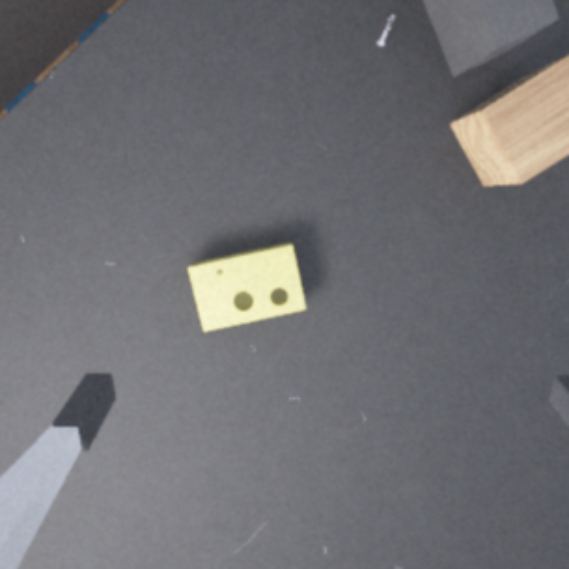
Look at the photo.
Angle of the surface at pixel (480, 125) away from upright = 1 degree
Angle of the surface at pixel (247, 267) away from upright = 89 degrees
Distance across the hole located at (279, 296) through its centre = 0.6 in
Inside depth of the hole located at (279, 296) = 0.6 in
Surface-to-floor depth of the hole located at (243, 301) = 0.6 in
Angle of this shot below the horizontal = 80 degrees
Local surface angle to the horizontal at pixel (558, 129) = 0 degrees
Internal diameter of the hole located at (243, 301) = 0.6 in
